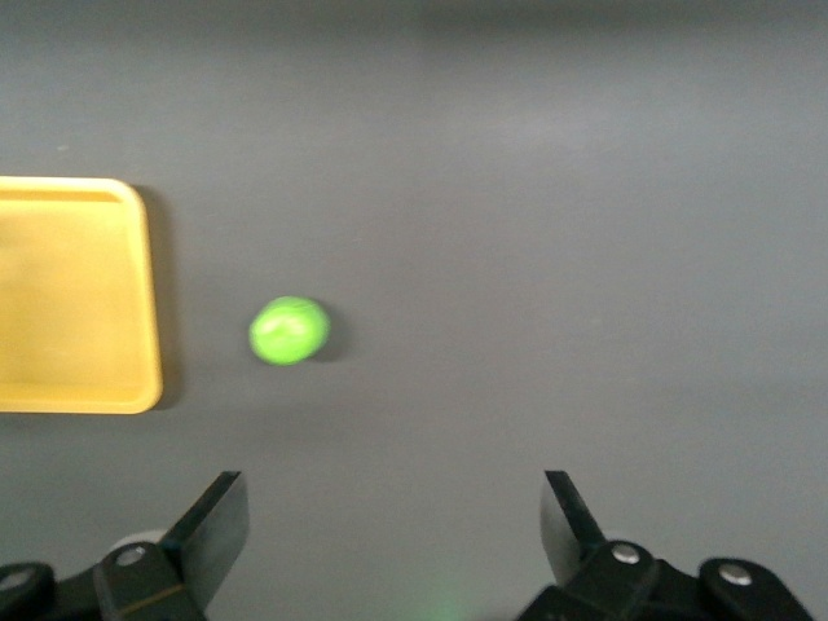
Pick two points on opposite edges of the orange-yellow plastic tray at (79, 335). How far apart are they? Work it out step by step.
True size ≈ 26.3 cm
Edge pixels: (80, 179), (80, 412)
Size in the image = 412 − 179 = 233 px
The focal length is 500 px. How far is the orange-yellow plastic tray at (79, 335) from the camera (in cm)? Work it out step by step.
Depth = focal length × true size ÷ size in the image = 500 × 26.3 ÷ 233 = 56.4 cm
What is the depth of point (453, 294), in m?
0.575
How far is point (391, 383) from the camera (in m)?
0.598
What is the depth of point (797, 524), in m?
0.641
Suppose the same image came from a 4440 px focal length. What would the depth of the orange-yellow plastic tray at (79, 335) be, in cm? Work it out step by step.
Depth = focal length × true size ÷ size in the image = 4440 × 26.3 ÷ 233 = 501.2 cm
